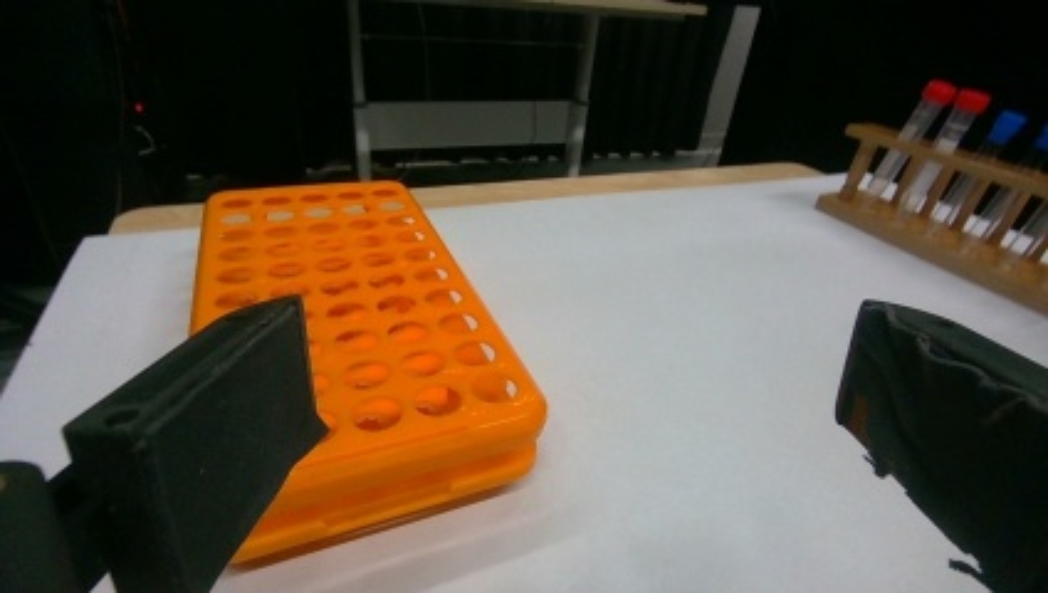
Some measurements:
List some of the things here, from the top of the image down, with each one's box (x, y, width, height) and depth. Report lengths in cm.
- test tube with red cap: [868, 79, 89, 119]; 44.0 cm
- test tube with red cap: [900, 89, 91, 123]; 42.5 cm
- test tube with blue cap: [932, 109, 94, 118]; 41.1 cm
- wooden test tube rack: [816, 124, 232, 190]; 43.3 cm

